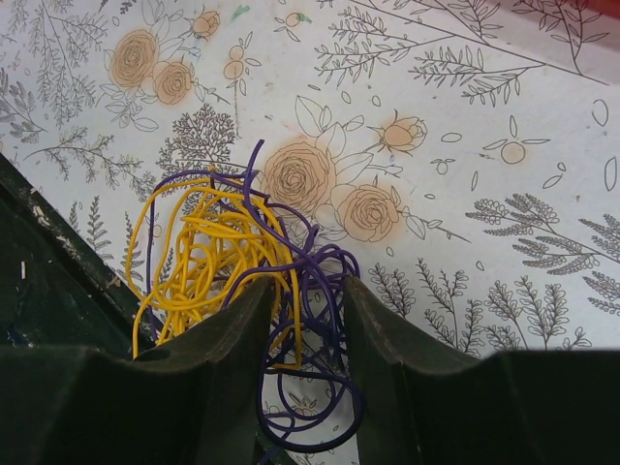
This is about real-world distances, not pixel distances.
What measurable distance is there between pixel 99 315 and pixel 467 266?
218mm

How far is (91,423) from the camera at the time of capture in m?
0.04

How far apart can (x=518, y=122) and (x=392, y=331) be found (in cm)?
11.8

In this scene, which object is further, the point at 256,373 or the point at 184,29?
the point at 184,29

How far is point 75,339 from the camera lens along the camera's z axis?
9.52 inches

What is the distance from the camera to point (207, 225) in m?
0.17

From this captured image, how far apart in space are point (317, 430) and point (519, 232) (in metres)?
0.12

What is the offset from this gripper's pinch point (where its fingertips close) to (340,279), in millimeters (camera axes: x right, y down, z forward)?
(15, 0, 23)

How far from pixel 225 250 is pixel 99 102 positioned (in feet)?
0.50

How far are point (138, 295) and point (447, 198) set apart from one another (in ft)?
0.58

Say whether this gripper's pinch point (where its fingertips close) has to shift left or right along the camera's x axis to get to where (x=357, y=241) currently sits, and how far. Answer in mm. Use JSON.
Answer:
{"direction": "right", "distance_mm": 23}

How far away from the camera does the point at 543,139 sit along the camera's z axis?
153mm

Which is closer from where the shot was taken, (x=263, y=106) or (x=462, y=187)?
(x=462, y=187)

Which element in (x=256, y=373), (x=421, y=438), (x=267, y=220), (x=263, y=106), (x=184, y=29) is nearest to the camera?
(x=421, y=438)

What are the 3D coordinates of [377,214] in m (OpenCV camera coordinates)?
(0.031, -0.010, 0.175)

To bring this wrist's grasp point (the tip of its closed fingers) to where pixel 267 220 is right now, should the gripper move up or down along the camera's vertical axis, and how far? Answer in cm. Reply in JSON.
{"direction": "up", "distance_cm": 2.7}

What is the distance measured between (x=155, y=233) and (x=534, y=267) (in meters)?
0.19

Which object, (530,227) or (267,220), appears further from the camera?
(267,220)

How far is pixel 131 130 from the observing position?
23.7 centimetres

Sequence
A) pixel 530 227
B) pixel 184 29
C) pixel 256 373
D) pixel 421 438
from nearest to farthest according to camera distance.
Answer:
pixel 421 438, pixel 256 373, pixel 530 227, pixel 184 29

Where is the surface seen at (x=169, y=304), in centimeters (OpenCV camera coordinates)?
(-6.3, 3.0, 17.0)

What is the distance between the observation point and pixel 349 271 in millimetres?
176

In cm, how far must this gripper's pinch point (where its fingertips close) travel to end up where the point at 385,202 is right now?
5.5

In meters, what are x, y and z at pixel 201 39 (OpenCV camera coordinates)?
(-0.065, -0.117, 0.224)

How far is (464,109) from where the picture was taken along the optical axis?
0.17m

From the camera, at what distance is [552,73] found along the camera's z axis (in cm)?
15.4

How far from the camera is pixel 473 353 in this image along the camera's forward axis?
0.15 meters
